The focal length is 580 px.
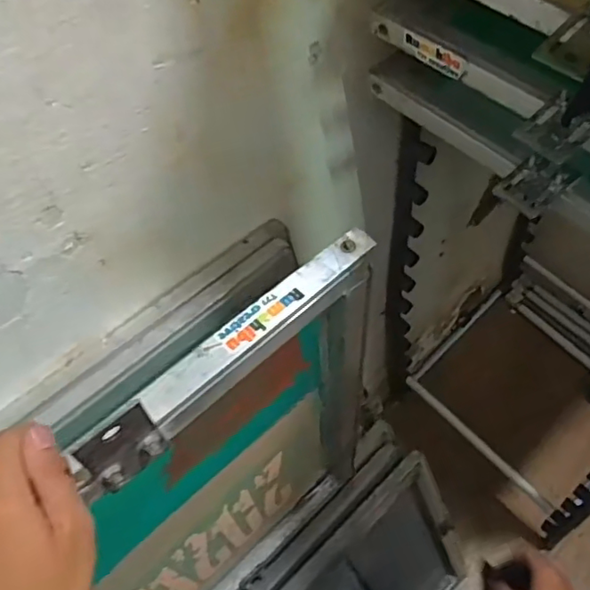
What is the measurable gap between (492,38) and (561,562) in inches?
47.70

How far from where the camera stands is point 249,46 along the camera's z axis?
0.579 m

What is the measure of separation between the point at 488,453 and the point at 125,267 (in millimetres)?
957

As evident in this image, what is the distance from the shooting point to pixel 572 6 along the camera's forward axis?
1.383 feet

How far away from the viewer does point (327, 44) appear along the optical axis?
64.5 cm

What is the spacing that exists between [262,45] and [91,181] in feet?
0.693

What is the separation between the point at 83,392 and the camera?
24.84 inches

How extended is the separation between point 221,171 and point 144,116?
0.398ft

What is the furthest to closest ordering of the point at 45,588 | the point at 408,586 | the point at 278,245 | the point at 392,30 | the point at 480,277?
the point at 480,277 > the point at 408,586 > the point at 278,245 > the point at 392,30 > the point at 45,588

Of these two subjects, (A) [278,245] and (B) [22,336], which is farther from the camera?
(A) [278,245]

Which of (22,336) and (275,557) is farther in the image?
(275,557)

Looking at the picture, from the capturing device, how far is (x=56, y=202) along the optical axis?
1.777 ft

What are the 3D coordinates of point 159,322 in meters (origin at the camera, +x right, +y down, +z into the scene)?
(-0.148, 0.032, 0.695)

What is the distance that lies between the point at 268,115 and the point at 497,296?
1228 millimetres

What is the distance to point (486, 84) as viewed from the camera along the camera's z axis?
1.696ft

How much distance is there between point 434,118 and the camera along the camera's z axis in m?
0.607

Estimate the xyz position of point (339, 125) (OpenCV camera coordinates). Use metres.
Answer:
(0.062, -0.217, 0.745)

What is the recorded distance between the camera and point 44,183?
0.524 meters

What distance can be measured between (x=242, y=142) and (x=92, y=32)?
20.5 cm

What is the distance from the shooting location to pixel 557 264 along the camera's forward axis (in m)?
1.500

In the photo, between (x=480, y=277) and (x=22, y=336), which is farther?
(x=480, y=277)

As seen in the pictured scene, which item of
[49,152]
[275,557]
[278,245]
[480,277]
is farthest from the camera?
[480,277]

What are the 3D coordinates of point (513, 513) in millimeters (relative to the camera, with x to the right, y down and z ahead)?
(538, 534, 1344)
